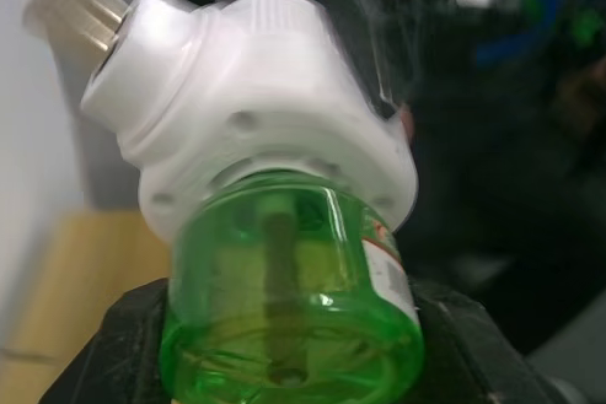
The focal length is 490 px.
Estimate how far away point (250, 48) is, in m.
0.09
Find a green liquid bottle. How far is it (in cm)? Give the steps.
Location: (291, 329)
Edges: (169, 288), (415, 315)
Apparent size = sqrt((415 - 169)^2 + (315 - 288)^2) = 247 px
Physical size ≈ 3.8 cm
Depth = focal length * physical size / apparent size = 490 * 3.8 / 247 = 7.5 cm
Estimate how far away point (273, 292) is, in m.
0.07
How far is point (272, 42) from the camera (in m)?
0.09
